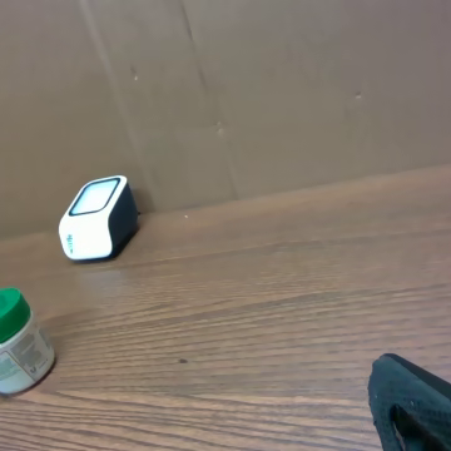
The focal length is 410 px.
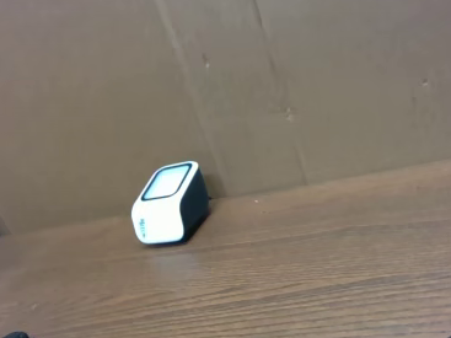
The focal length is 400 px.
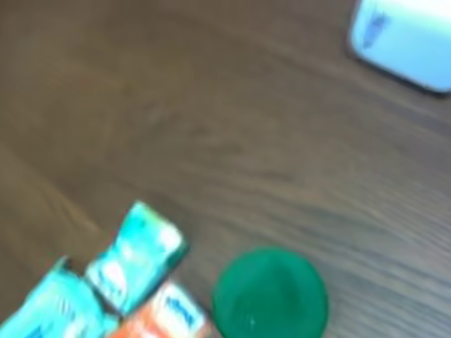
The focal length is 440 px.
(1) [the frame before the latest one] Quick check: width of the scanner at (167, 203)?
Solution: Just about 12.4 centimetres.
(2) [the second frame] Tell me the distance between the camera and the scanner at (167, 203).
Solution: Maybe 58.2 centimetres.
